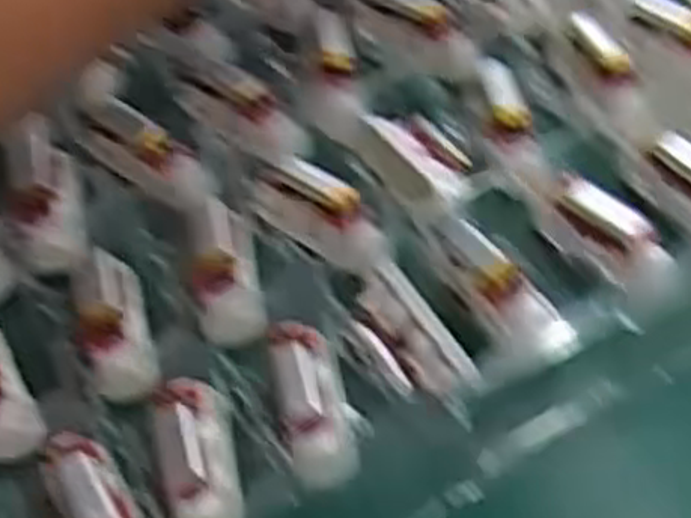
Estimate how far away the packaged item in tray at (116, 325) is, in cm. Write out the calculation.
Edges: (94, 247), (128, 403)
Real size ~ 5.8 cm
Apparent size = sqrt((128 - 94)**2 + (403 - 247)**2) = 160 px
Focal length ~ 1120 px
Distance = focal length * real size / apparent size = 1120 * 5.8 / 160 = 40.6 cm
